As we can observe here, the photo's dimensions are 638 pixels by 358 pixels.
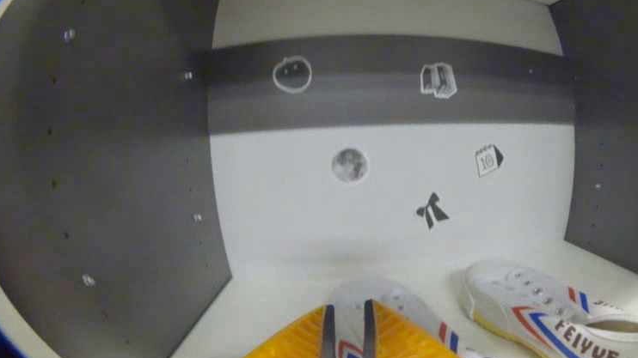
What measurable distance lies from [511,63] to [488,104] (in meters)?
0.08

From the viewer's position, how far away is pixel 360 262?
356mm

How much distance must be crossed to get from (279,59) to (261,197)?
7.38 inches

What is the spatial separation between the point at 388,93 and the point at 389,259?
0.25 metres

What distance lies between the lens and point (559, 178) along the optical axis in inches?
12.54

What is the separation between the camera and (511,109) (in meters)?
0.29

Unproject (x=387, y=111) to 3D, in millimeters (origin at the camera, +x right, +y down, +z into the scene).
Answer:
(77, -88, 299)

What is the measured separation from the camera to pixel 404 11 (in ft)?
0.87

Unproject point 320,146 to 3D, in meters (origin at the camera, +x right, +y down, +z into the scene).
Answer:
(0.001, -0.042, 0.314)

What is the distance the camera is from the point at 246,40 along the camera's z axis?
0.934ft

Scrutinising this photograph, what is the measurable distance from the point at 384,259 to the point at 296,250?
12.1cm

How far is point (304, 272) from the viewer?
363 millimetres

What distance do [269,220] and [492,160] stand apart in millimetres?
306

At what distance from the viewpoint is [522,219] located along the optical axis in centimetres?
34.0

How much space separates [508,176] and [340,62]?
285 millimetres

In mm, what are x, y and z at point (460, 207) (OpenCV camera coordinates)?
(188, 46, 333)

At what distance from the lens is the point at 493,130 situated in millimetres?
301

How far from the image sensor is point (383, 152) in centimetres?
31.3
